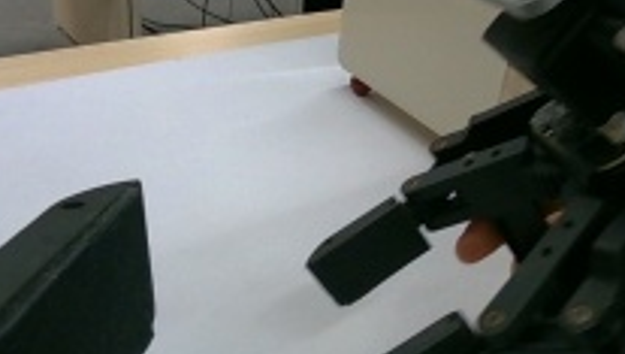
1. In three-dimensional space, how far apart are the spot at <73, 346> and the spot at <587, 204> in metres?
0.143
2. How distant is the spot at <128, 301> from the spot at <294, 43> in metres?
0.496
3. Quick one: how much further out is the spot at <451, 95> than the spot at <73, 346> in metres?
0.316
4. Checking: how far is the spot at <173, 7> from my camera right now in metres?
1.820
